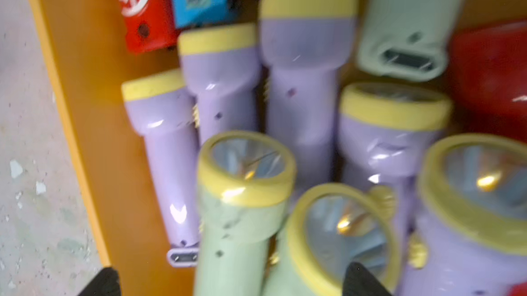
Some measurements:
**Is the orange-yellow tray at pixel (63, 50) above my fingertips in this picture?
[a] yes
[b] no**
a

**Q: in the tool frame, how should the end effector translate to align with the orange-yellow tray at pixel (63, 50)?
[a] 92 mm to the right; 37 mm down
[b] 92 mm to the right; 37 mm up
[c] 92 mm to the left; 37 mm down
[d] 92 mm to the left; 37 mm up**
d

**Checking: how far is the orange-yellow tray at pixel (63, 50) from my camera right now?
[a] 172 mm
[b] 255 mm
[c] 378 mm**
a

